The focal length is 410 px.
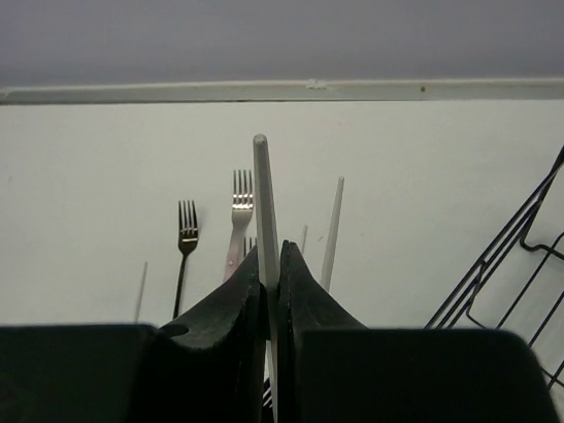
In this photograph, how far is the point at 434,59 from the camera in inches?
19.30

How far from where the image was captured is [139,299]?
0.458 m

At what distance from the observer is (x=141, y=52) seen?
57.3 cm

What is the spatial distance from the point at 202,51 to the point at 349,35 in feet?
0.660

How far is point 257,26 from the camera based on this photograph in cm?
49.7

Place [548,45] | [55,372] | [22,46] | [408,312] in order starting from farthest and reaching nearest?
1. [22,46]
2. [548,45]
3. [408,312]
4. [55,372]

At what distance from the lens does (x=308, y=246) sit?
442mm

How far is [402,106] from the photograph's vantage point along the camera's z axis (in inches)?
19.53

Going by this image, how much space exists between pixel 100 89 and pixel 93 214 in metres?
0.238

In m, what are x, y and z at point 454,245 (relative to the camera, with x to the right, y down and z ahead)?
(0.174, 0.034, 0.408)

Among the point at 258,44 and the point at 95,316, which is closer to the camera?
the point at 95,316

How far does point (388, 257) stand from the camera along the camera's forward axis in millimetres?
418

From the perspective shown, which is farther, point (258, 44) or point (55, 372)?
point (258, 44)

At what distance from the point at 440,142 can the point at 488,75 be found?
0.122m

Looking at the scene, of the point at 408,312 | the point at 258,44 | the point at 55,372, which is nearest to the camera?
the point at 55,372

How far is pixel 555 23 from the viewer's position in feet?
1.371

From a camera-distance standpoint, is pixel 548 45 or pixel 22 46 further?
pixel 22 46

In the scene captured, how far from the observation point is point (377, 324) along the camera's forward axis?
39.1 centimetres

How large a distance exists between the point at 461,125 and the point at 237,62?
0.304 metres

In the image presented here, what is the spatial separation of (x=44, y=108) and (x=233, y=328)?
0.700 m

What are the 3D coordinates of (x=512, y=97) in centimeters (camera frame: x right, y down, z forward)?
(27.9, -13.7, 47.8)

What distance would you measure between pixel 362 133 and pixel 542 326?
0.274 m

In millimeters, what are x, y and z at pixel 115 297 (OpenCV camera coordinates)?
(-188, 97, 466)
